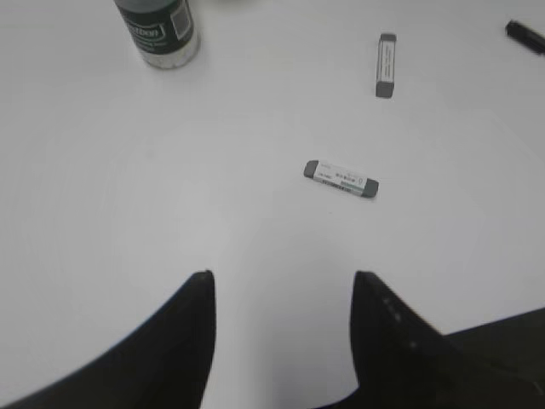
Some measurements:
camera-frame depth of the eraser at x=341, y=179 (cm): 36.3
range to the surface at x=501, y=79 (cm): 40.6
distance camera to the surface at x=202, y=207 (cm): 36.3
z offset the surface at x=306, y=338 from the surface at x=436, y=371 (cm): 25.7
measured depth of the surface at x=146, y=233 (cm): 35.5
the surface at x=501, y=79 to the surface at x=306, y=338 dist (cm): 30.4
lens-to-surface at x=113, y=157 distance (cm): 37.7
